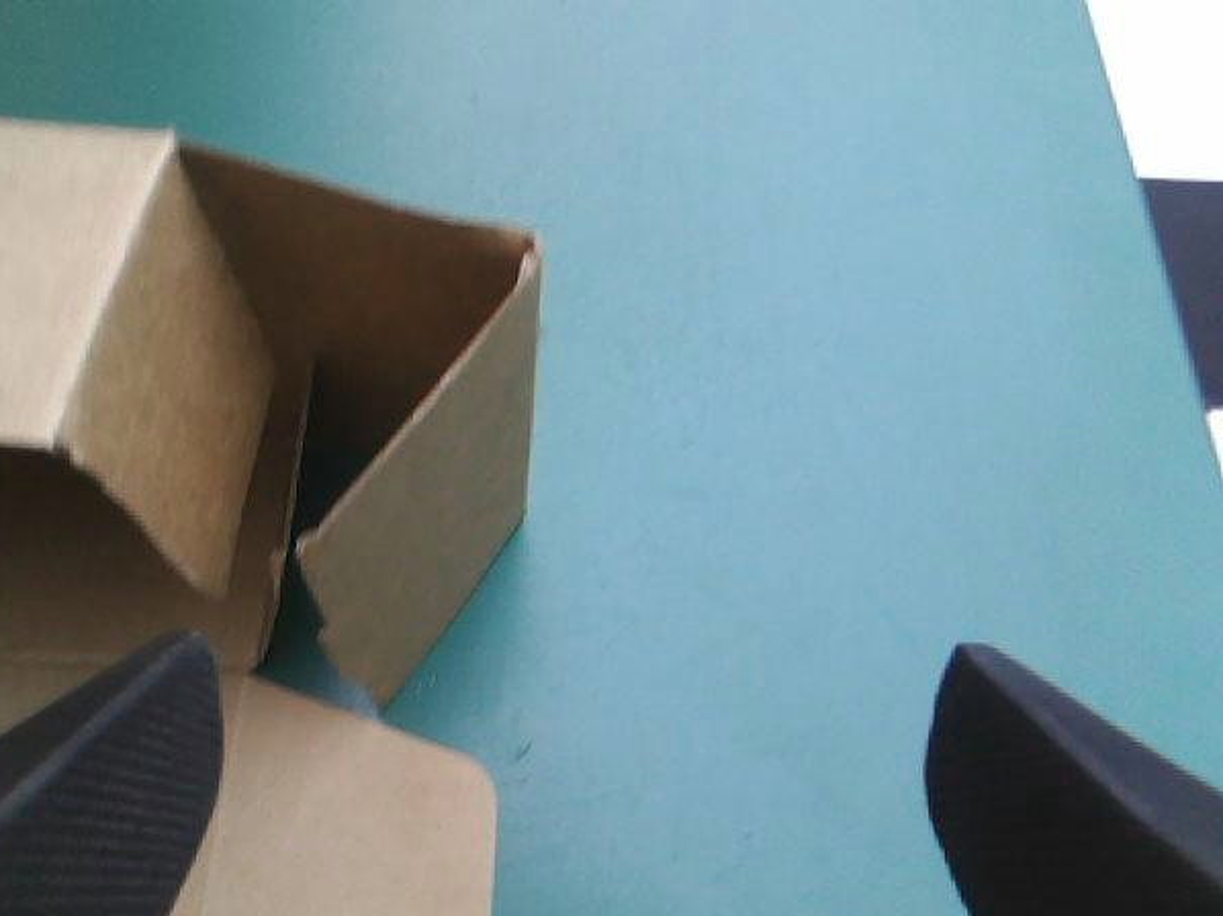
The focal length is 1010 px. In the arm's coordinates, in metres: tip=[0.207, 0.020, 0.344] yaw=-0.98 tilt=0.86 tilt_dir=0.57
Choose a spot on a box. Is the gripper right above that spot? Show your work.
Box: at (156, 315)
Going straight down, the gripper lands at: (543, 895)
Gap right in the image ≈ -0.118 m
Gap up in the image ≈ 0.142 m
Image right, in the arm's axes = (cos(yaw), sin(yaw)) = (cos(-0.98), sin(-0.98)) = (0.557, -0.830)
Image up, in the arm's axes = (-sin(yaw), cos(yaw)) = (0.830, 0.557)
Move = gap right × image right + gap up × image up = -0.118 × (0.557, -0.830) + 0.142 × (0.830, 0.557) = (0.052, 0.177) m
Target = tip + move = (0.207, 0.020) + (0.052, 0.177) = (0.259, 0.197) m
Length of the move = √(0.052² + 0.177²) = 0.184 m
Lined up (within 0.02 m)? 0.184 ≥ 0.02, so no
